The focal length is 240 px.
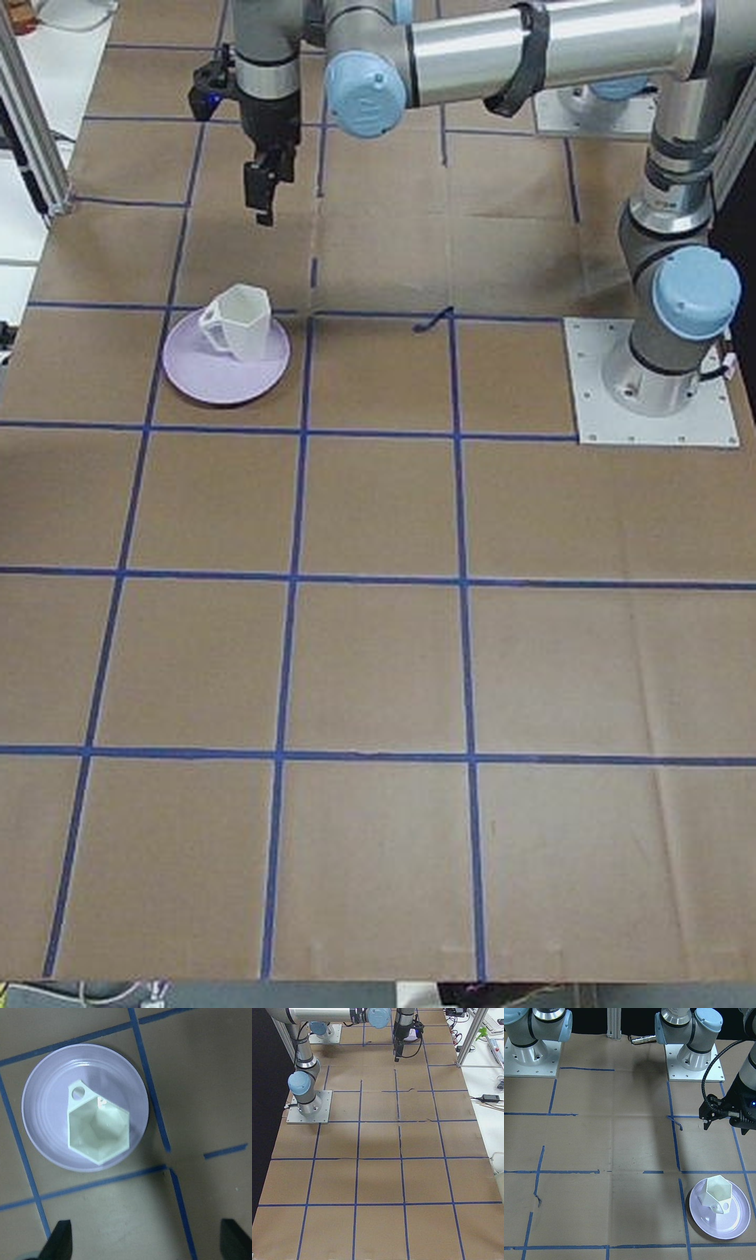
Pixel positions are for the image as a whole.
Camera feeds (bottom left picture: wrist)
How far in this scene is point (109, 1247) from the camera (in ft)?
1.514

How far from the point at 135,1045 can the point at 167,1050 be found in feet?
0.182

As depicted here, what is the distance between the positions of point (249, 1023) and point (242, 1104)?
13.7 centimetres

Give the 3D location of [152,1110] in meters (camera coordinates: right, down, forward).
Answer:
(0.046, -0.042, 0.427)

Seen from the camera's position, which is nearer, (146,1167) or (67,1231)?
(67,1231)

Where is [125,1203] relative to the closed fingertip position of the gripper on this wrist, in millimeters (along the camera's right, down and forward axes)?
(-14, 70, 290)

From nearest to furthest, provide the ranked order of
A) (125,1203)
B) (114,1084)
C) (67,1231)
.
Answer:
(67,1231), (114,1084), (125,1203)

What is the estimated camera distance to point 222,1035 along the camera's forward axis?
1.344ft

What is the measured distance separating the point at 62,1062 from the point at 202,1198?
34.8cm

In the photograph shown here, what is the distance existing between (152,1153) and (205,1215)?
15.4cm

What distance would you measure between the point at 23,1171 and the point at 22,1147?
0.046 meters

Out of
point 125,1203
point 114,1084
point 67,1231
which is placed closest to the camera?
point 67,1231

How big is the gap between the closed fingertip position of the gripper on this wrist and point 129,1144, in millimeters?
275

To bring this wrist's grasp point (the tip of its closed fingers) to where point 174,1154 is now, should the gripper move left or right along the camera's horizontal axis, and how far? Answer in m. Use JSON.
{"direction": "right", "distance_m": 0.074}

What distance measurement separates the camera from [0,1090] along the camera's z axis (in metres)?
0.432

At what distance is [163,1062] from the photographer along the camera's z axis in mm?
418

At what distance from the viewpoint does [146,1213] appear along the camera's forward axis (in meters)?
0.452

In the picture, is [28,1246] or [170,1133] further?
[28,1246]

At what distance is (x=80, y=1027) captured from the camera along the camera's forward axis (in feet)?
1.356

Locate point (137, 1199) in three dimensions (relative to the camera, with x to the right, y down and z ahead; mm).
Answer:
(22, 122, 449)

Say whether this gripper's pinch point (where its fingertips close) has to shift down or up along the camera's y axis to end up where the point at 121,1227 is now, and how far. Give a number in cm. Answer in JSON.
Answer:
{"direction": "down", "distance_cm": 11.7}

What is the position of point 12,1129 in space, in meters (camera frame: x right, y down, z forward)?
(-0.204, -0.009, 0.440)

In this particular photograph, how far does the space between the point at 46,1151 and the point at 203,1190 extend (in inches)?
11.42

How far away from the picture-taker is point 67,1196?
452 millimetres

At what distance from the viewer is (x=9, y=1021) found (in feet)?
1.366

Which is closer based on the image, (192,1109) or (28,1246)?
(192,1109)

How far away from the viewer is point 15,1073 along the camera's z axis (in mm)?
427
